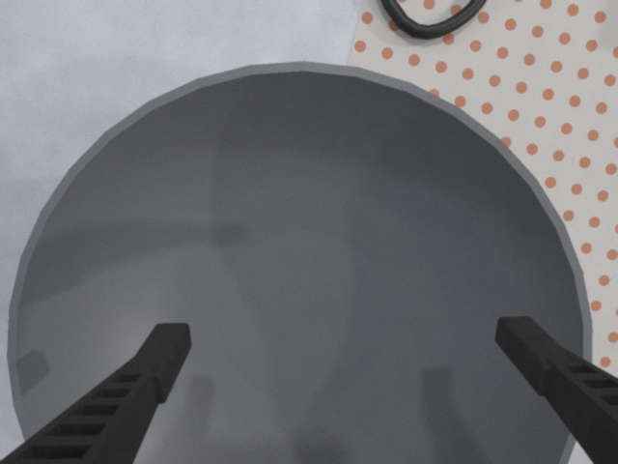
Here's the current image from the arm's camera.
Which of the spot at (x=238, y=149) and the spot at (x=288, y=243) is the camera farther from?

The spot at (x=288, y=243) is the more distant one.

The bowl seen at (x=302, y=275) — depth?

The camera is 17.7 cm from the bowl seen at (x=302, y=275).

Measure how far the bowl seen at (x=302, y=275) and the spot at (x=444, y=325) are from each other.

6.7 cm

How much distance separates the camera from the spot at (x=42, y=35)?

Its depth is about 17.3 cm.

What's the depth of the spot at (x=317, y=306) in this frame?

The spot at (x=317, y=306) sits about 17.8 cm away.

